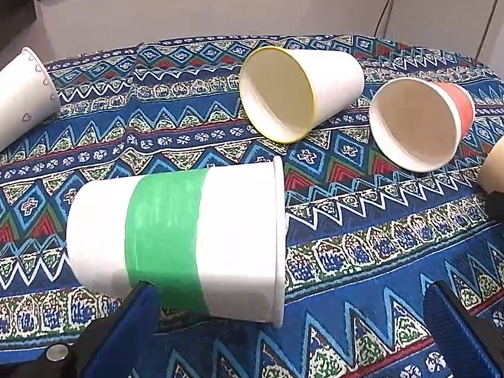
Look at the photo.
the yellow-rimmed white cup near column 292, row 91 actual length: 3.8 inches
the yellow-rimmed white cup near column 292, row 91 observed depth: 9.0 inches
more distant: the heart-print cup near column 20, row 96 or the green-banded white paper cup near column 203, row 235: The heart-print cup
